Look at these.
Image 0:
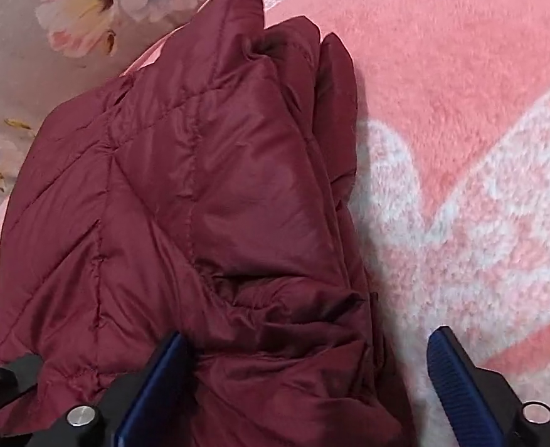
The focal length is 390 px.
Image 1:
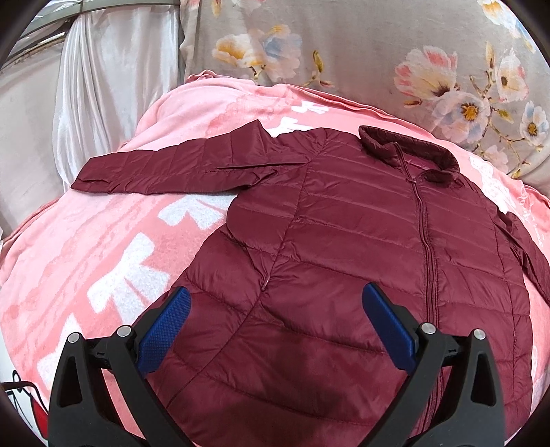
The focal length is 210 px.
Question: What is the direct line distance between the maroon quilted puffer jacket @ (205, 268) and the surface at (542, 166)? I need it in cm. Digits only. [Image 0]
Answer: 12

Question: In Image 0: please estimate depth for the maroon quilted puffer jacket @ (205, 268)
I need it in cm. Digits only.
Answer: 12

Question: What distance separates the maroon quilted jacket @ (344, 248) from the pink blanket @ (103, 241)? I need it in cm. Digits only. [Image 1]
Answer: 32

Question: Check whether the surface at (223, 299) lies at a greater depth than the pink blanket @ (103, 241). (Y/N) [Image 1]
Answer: N

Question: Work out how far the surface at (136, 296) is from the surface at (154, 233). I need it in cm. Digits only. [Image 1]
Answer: 9

